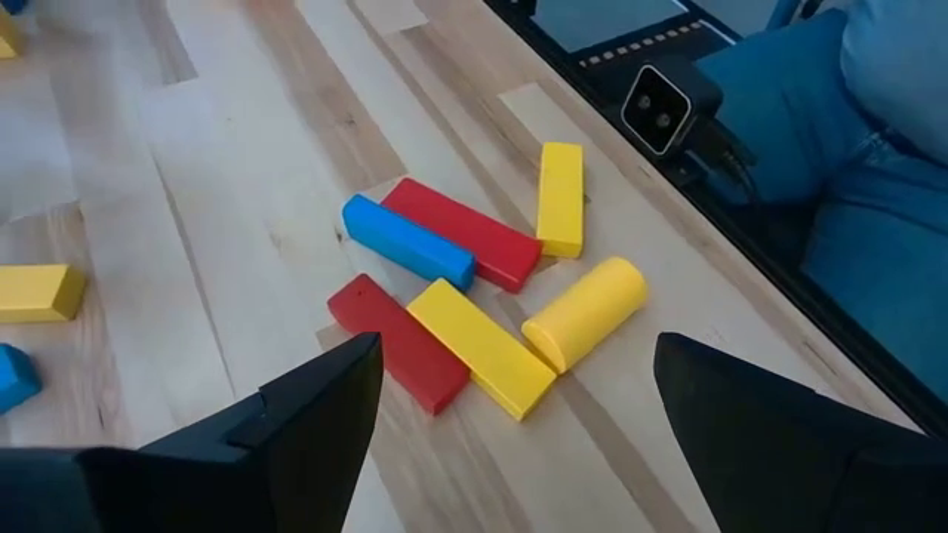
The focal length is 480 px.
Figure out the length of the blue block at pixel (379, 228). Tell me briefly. Probably 7.8 cm.
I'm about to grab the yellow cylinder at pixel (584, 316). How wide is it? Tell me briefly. Around 2.8 cm across.
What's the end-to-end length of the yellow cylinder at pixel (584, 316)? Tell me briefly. 6.3 cm end to end.
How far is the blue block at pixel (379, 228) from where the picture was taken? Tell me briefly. Approximately 24.8 cm.
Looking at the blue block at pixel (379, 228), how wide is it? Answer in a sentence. I'd estimate 2.3 cm.
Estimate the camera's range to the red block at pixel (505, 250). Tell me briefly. Estimated at 25.3 cm.
